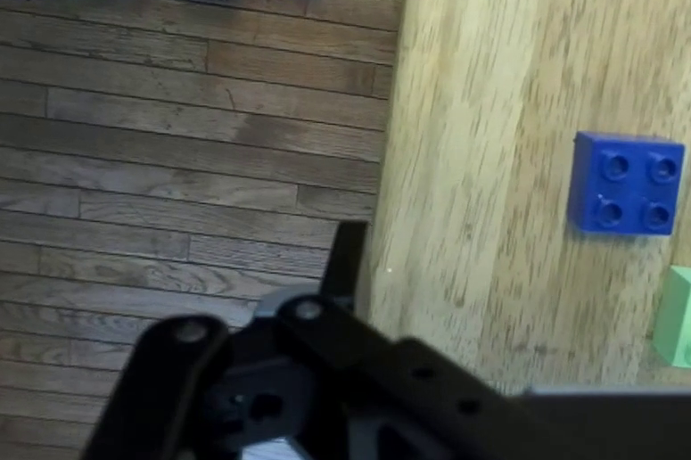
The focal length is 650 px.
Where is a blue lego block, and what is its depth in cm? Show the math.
Pixel: (624, 167)
Endpoints: (571, 179), (678, 190)
Size in the image = sqrt((678 - 571)^2 + (190 - 179)^2) = 108 px
True size ≈ 3.5 cm
Distance from the camera = focal length * true size / size in the image = 650 * 3.5 / 108 = 21.1 cm
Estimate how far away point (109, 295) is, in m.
1.222
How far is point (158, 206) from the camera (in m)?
1.186
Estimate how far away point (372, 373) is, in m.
0.090
